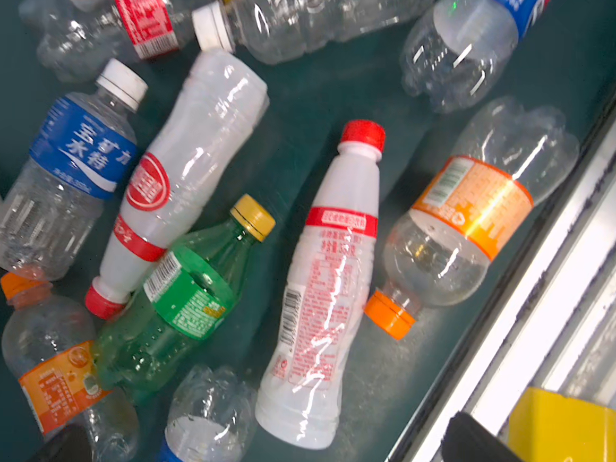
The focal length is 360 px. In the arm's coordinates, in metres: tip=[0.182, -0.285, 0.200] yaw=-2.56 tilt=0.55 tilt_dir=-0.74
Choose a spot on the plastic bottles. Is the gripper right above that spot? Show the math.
Plastic bottles: pixel (331, 278)
Going straight down, the gripper lands at: (286, 332)
Gap right in the picture ~ 0.029 m
Gap up in the picture ~ 0.033 m
Picture right, in the arm's axes = (cos(yaw), sin(yaw)) = (cos(-2.56), sin(-2.56)) = (-0.836, -0.549)
Picture up, in the arm's axes = (-sin(yaw), cos(yaw)) = (0.549, -0.836)
Move = gap right * picture right + gap up * picture up = 0.029 * (-0.836, -0.549) + 0.033 * (0.549, -0.836) = (-0.006, -0.044) m
New position = tip + move = (0.182, -0.285) + (-0.006, -0.044) = (0.176, -0.329) m
Length of the move = sqrt((-0.006)**2 + (-0.044)**2) = 0.044 m
Lined up (within 0.02 m)? 0.044 >= 0.02, so no
